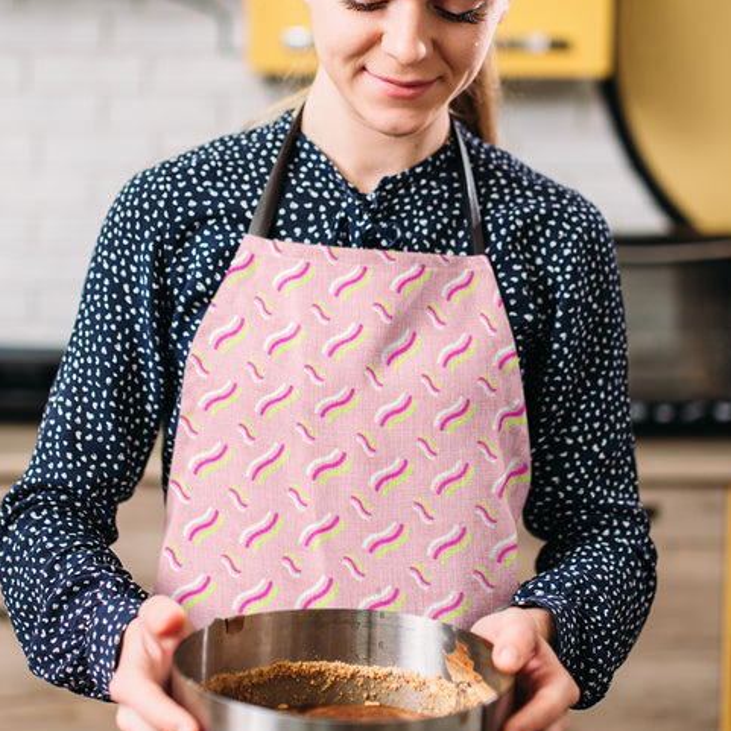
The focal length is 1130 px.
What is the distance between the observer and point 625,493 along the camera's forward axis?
3.64 feet

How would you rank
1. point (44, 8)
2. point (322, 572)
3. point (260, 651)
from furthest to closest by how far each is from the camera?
point (44, 8)
point (322, 572)
point (260, 651)

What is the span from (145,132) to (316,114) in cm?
143

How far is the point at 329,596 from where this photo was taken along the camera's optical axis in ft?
3.38

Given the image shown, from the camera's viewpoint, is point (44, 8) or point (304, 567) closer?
point (304, 567)

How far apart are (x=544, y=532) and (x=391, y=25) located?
0.52 meters

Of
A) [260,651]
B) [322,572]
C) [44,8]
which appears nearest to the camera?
[260,651]

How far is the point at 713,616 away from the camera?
210 cm

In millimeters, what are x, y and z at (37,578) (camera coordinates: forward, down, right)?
(928, 173, -268)

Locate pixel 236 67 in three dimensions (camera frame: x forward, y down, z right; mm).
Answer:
(2445, -655, -284)

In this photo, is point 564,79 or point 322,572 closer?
point 322,572

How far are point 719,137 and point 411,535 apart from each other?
5.76 ft

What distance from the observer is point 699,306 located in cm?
218

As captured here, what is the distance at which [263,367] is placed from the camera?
1.05 meters

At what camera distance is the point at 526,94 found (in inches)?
97.2

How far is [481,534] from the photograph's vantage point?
105 cm

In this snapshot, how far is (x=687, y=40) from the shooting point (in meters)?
2.45

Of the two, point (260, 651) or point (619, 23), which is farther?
point (619, 23)

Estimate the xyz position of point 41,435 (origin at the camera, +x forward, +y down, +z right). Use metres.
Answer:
(1.03, 0.06, -0.30)

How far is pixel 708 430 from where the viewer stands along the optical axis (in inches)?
84.8

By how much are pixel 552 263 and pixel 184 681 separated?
0.62 meters

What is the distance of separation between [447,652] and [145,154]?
192cm

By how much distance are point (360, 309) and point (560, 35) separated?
1328 mm
